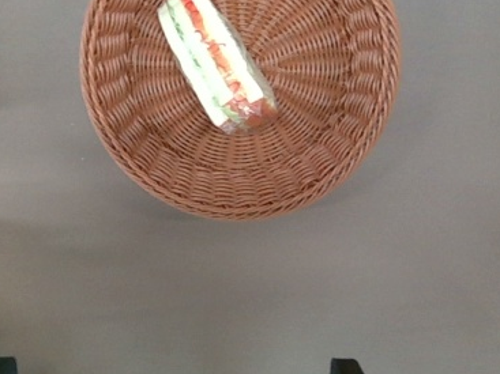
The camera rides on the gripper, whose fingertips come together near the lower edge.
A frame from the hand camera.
Query: if the hand moves 50 cm straight ahead, does it still fall short of the sandwich
(Y/N)
Result: N
Query: The round reddish-brown basket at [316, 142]: how far in front of the fingers, along the direction the hand points?
Result: 39 cm
Query: As seen by the hand camera, should the hand move up or down to line up on the sandwich?
Result: up
